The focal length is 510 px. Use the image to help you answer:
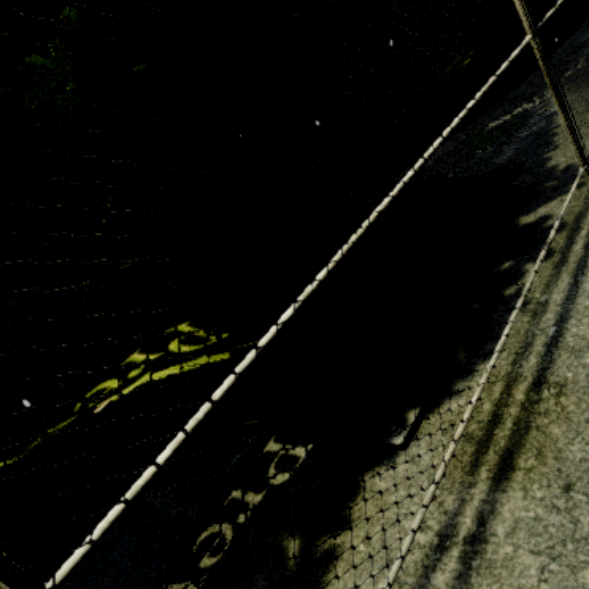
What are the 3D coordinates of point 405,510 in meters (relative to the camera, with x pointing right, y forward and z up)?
(0.68, 2.97, -1.28)

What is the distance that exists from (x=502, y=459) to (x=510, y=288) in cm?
172

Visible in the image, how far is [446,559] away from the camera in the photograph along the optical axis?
8.37 ft

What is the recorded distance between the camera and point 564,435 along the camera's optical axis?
2.73 metres

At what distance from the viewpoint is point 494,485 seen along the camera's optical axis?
2.70 m

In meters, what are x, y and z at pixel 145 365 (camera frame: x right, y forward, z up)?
(-0.90, 3.42, -0.45)

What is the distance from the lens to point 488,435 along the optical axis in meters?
2.99

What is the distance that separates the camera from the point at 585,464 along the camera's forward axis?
2.56 m

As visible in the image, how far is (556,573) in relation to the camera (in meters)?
2.20

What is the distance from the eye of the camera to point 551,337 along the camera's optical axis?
3.29 m

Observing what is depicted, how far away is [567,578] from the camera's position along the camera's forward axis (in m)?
2.16

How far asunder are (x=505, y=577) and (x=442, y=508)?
1.76ft

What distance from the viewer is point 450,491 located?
2.86m

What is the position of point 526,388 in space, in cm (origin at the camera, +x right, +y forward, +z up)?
(151, 309, -61)
